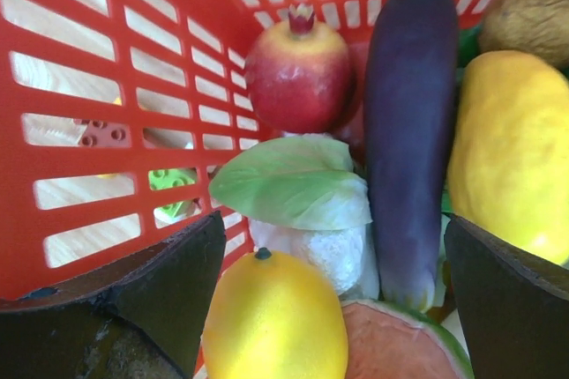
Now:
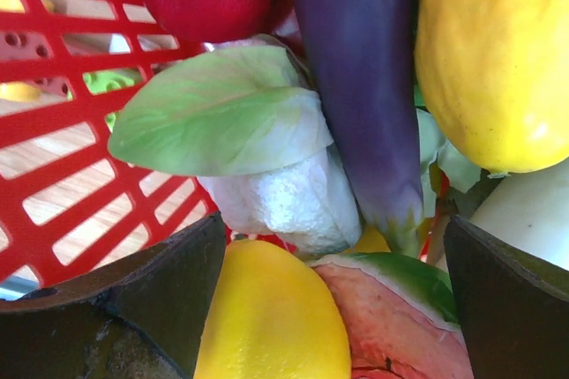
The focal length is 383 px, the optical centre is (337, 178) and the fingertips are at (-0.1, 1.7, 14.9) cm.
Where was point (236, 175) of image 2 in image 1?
[296, 229]
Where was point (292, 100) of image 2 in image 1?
[349, 182]
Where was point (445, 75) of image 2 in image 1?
[471, 187]
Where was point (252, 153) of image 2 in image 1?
[313, 214]
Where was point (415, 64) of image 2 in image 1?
[445, 180]
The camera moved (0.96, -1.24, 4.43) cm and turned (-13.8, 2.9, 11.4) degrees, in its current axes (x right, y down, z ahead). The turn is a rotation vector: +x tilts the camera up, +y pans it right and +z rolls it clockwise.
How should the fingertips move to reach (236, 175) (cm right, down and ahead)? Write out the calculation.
In image 1: (296, 229)
Lens distortion: small
With the camera's turn undone = (296, 229) rotated by (13.8, -2.9, -11.4) degrees = (278, 146)
Disparity in x = 278 - 236 = 42 px
Pixels from centre = 278 - 337 = -59 px
Depth = (focal length × move right - pixels from centre × move ahead) / disparity = (383 × 0.96 - (-59) × 4.43) / 42 = (367.68 - (-261.37)) / 42 = 629.05 / 42 = 15.0 cm
Right of the camera = (x - centre x) × depth / focal length = (236 - 337) × 15.0 / 383 = -4.0 cm
Down from the camera = (y - centre y) × depth / focal length = (175 - 178) × 15.0 / 383 = -0.1 cm
Offset = (right, down, depth) - fingertips = (-4.0, -0.1, 15.0) - (-0.1, 1.7, 14.9) = (-3.9, -1.8, 0.1) cm
Between the fingers? maybe
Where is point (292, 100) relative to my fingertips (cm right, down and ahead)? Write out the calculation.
In image 1: (349, 182)
Lens distortion: small
With the camera's turn undone = (349, 182) rotated by (13.8, -2.9, -11.4) degrees = (321, 88)
Disparity in x = 321 - 292 = 29 px
Pixels from centre = 321 - 337 = -16 px
Depth = (focal length × move right - pixels from centre × move ahead) / disparity = (383 × 0.96 - (-16) × 4.43) / 29 = (367.68 - (-70.88)) / 29 = 438.56 / 29 = 15.1 cm
Right of the camera = (x - centre x) × depth / focal length = (292 - 337) × 15.1 / 383 = -1.8 cm
Down from the camera = (y - centre y) × depth / focal length = (100 - 178) × 15.1 / 383 = -3.1 cm
Offset = (right, down, depth) - fingertips = (-1.8, -3.1, 15.1) - (-0.1, 1.7, 14.9) = (-1.7, -4.8, 0.2) cm
Between the fingers? no
